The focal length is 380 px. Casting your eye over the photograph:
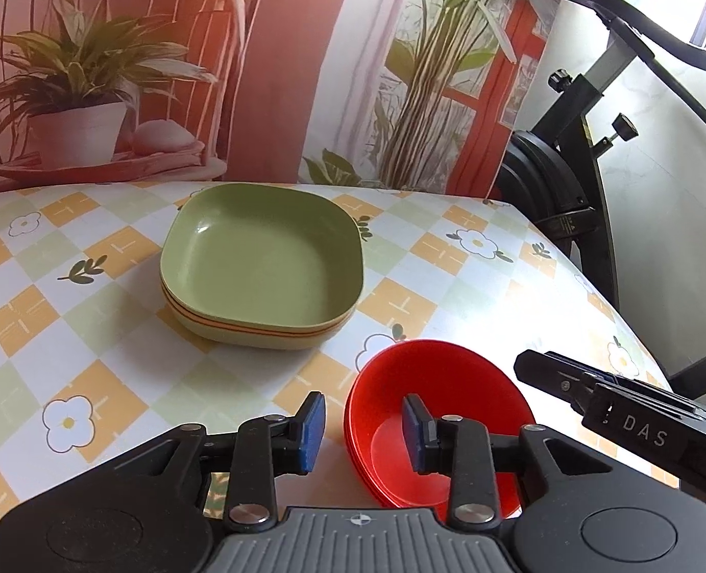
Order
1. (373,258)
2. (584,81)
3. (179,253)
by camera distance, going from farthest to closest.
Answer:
(584,81)
(373,258)
(179,253)

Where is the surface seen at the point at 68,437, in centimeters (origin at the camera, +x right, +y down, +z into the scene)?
(-17.8, 9.0, 17.4)

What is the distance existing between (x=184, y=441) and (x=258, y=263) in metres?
0.24

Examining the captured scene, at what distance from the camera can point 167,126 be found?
0.44 metres

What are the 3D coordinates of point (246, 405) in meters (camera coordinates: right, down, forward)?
(-0.069, 0.076, 0.231)

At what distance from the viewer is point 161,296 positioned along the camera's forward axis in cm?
27.4

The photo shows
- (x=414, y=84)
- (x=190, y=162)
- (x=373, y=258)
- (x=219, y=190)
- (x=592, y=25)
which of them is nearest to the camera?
(x=219, y=190)

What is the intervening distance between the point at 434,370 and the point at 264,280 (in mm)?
157

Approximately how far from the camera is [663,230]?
28.35 inches

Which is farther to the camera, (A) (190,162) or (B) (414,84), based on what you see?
(B) (414,84)

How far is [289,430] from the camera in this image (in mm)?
102

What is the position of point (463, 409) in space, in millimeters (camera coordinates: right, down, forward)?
(70, 77, 225)

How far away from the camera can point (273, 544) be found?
0.163 ft

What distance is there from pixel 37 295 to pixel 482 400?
1.140 feet

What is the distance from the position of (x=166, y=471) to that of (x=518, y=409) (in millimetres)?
196

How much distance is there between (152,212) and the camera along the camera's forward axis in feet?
1.14

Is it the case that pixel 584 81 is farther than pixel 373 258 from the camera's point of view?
Yes

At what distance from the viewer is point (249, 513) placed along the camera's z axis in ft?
0.19

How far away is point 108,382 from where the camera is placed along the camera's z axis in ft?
0.69

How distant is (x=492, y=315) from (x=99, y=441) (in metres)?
0.35

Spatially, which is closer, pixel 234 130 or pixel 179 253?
pixel 179 253

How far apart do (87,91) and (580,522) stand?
1.826 feet

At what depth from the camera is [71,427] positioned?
0.18m
